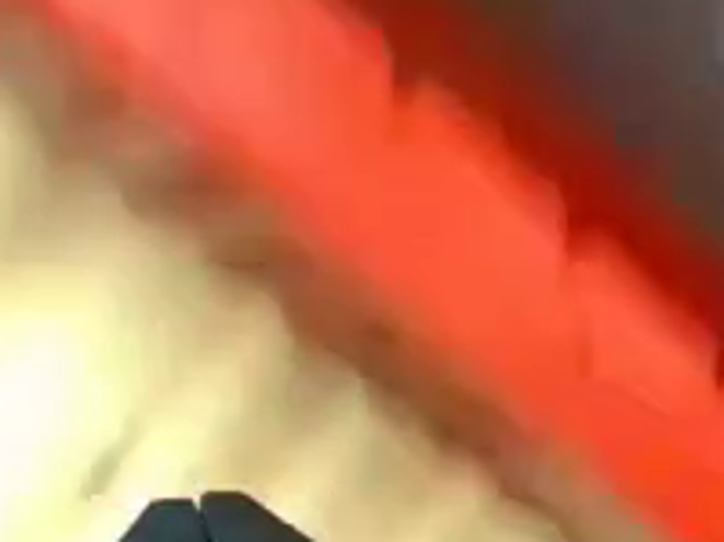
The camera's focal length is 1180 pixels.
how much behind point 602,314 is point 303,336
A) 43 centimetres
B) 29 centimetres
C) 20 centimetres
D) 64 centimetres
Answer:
C
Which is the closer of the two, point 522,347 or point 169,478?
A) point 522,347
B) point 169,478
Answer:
A
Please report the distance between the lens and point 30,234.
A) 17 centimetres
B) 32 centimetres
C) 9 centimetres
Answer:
B
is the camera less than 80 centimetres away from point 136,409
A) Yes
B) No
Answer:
A
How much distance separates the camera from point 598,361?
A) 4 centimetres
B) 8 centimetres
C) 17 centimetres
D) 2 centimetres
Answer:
C
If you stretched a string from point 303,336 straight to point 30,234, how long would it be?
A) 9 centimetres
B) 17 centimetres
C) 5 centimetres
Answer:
A
